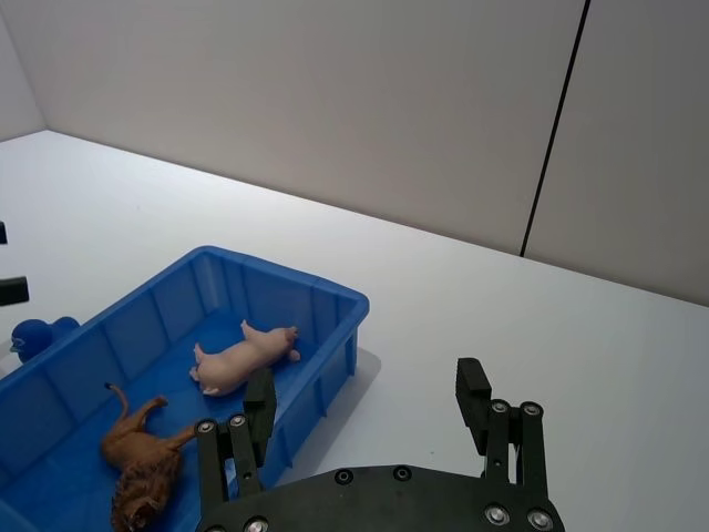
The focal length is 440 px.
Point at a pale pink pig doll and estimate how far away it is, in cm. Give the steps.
Pixel: (223, 371)
Edges: (193, 377), (296, 328)
Apparent size = sqrt((296 - 193)^2 + (377 - 328)^2) = 114 px
True size ≈ 9.4 cm
Distance from the camera = focal length * true size / apparent size = 440 * 9.4 / 114 = 36.3 cm
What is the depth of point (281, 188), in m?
0.676
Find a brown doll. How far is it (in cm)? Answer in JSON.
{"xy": [149, 460], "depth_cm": 27.1}
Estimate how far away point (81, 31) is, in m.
0.719
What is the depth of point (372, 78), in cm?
51.5
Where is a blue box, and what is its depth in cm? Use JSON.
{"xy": [58, 409], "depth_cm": 30.9}
